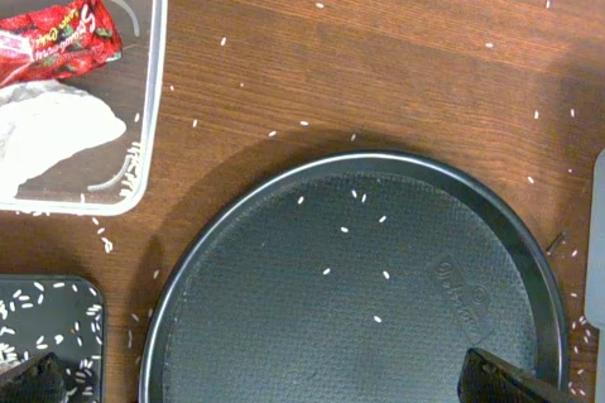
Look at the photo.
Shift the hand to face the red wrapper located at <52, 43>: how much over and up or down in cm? Left: 14.8 centimeters, then up: 6.3 centimeters
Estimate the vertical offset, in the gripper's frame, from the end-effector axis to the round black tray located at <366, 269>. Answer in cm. Down: 10.9 centimeters
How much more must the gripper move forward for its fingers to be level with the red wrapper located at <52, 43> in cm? Approx. 23.9 centimeters
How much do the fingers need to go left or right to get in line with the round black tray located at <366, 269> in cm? Right: 8.4 centimeters
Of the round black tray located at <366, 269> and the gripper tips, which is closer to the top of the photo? The round black tray located at <366, 269>
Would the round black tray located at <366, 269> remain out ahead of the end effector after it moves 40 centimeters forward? No
